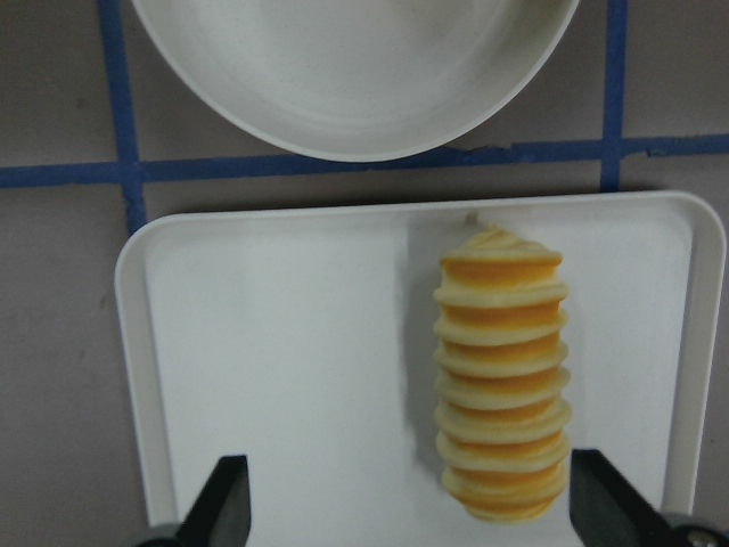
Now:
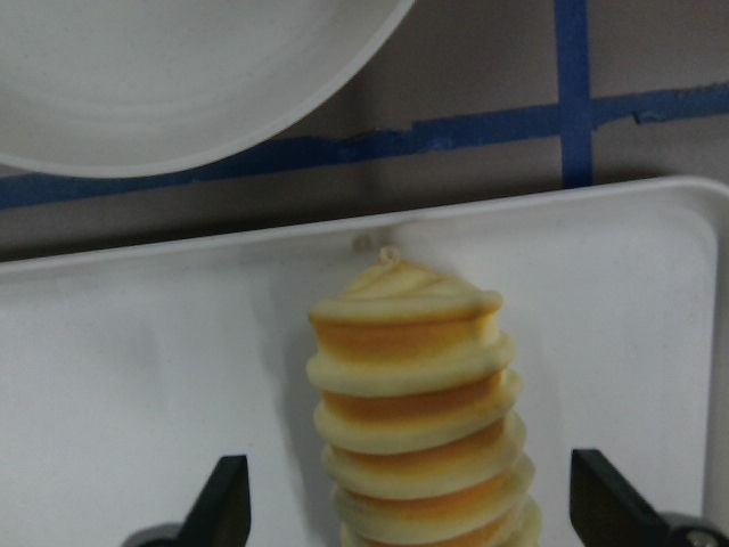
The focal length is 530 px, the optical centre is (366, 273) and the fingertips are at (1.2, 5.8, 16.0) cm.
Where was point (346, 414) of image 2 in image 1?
[465, 321]
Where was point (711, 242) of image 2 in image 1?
[688, 236]
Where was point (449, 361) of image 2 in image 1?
[535, 289]
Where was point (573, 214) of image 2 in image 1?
[605, 210]
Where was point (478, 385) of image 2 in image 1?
[549, 306]
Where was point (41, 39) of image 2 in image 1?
[291, 71]
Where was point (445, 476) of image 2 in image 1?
[525, 363]
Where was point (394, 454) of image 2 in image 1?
[495, 346]
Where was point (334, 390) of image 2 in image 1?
[459, 304]
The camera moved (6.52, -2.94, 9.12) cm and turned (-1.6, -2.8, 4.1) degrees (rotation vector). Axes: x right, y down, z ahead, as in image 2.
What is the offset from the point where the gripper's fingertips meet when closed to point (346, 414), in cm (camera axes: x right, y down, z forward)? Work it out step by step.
In image 1: (465, 321)
Lens distortion: small
Without the rotation = (465, 321) rotated by (1.6, 2.8, -4.1) degrees = (495, 298)
Disparity in x = 495 - 346 = 149 px
Pixels from centre = 495 - 366 = 129 px
Depth = (focal length × move right - pixels from centre × move ahead) / disparity = (530 × 6.52 - 129 × 9.12) / 149 = (3455.6 - 1176.48) / 149 = 2279.12 / 149 = 15.3 cm
Right of the camera = (x - centre x) × depth / focal length = (346 - 366) × 15.3 / 530 = -0.6 cm
Down from the camera = (y - centre y) × depth / focal length = (414 - 273) × 15.3 / 530 = 4.1 cm
Offset = (right, down, depth) - fingertips = (-0.6, 4.1, 15.3) - (1.2, 5.8, 16.0) = (-1.8, -1.7, -0.7) cm
Would closing now pinch that exact spot? no
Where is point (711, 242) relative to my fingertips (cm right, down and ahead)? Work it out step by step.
In image 1: (688, 236)
Lens distortion: small
Without the rotation = (688, 236) rotated by (1.6, 2.8, -4.1) degrees = (721, 195)
Disparity in y = 195 - 242 = -47 px
Pixels from centre = 195 - 273 = -78 px
Depth = (focal length × move down - pixels from centre × move ahead) / disparity = (530 × (-2.94) - (-78) × 9.12) / (-47) = (-1558.2 - (-711.36)) / (-47) = -846.84 / (-47) = 18.0 cm
Right of the camera = (x - centre x) × depth / focal length = (711 - 366) × 18.0 / 530 = 11.7 cm
Down from the camera = (y - centre y) × depth / focal length = (242 - 273) × 18.0 / 530 = -1.1 cm
Offset = (right, down, depth) - fingertips = (11.7, -1.1, 18.0) - (1.2, 5.8, 16.0) = (10.5, -6.9, 2.0) cm
Would closing now pinch that exact spot? no
